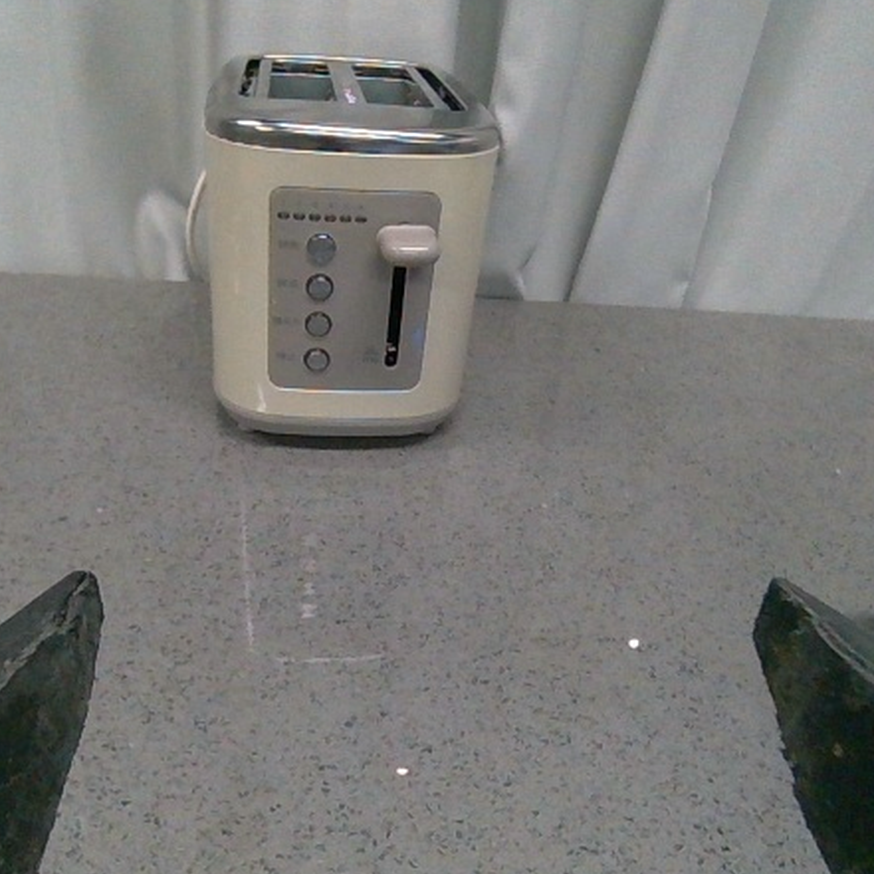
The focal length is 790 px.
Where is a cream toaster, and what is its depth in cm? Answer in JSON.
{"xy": [351, 165], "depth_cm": 38.7}
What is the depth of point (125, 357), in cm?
57.4
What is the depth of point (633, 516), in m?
0.450
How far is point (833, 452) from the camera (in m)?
0.526
